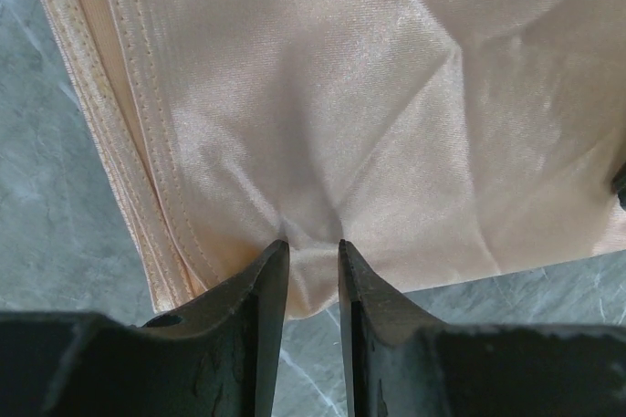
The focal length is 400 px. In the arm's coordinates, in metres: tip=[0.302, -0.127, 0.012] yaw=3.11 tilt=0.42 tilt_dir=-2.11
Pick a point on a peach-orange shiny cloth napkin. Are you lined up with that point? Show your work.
Peach-orange shiny cloth napkin: pixel (412, 116)
Going straight down, the gripper lands at: (309, 240)
Error right in the image ≈ 0.037 m
Error up in the image ≈ 0.047 m
Image right, in the arm's axes = (cos(yaw), sin(yaw)) = (cos(3.11), sin(3.11)) = (-1.000, 0.032)
Image up, in the arm's axes = (-sin(yaw), cos(yaw)) = (-0.032, -1.000)
Move = error right * image right + error up * image up = 0.037 * (-1.000, 0.032) + 0.047 * (-0.032, -1.000) = (-0.039, -0.046) m
Goal = tip + move = (0.302, -0.127) + (-0.039, -0.046) = (0.263, -0.173) m
Length of the move = sqrt((-0.039)^2 + (-0.046)^2) = 0.060 m
Lined up (within 0.02 m)? 0.060 >= 0.02, so no
